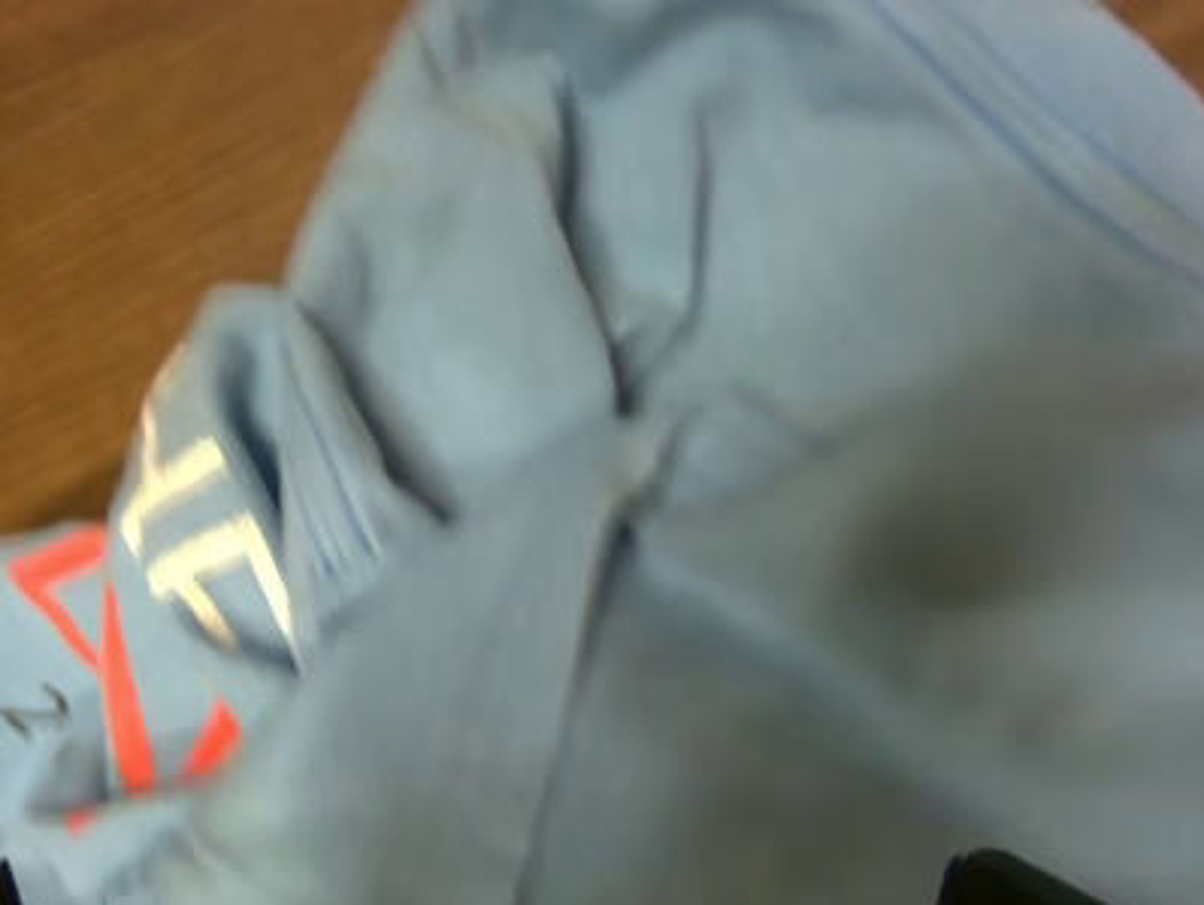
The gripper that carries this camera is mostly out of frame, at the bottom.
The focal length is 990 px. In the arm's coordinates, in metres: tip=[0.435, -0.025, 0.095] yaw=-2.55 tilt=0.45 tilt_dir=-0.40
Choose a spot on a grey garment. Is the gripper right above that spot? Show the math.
Grey garment: at (688, 534)
Where the gripper would land: (594, 713)
Error right in the image ~ 0.015 m
Error up in the image ~ 0.032 m
Image right, in the arm's axes = (cos(yaw), sin(yaw)) = (cos(-2.55), sin(-2.55)) = (-0.830, -0.558)
Image up, in the arm's axes = (-sin(yaw), cos(yaw)) = (0.558, -0.830)
Move = error right * image right + error up * image up = 0.015 * (-0.830, -0.558) + 0.032 * (0.558, -0.830) = (0.005, -0.035) m
New position = tip + move = (0.435, -0.025) + (0.005, -0.035) = (0.440, -0.060) m
Distance to move = sqrt(0.005**2 + (-0.035)**2) = 0.035 m
Lined up (within 0.02 m)? 0.035 >= 0.02, so no
